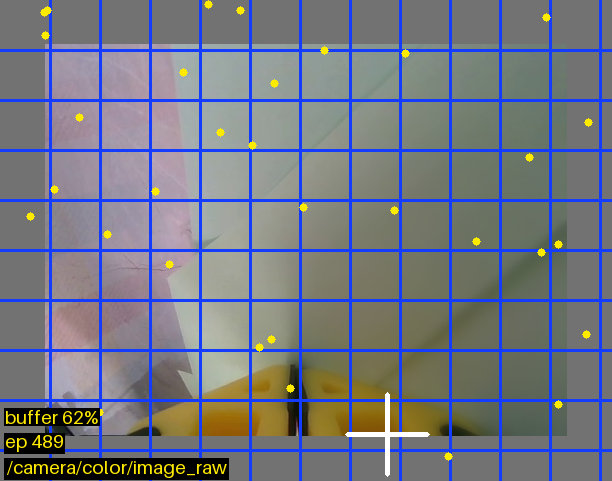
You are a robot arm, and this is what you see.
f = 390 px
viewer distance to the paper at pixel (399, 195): 0.058 metres
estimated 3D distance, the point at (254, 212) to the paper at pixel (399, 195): 0.033 metres
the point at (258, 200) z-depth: 0.078 metres
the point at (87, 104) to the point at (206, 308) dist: 0.067 metres
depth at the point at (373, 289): 0.067 metres
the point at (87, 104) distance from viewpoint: 0.108 metres
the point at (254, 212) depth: 0.080 metres
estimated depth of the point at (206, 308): 0.105 metres
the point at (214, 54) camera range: 0.070 metres
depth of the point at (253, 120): 0.070 metres
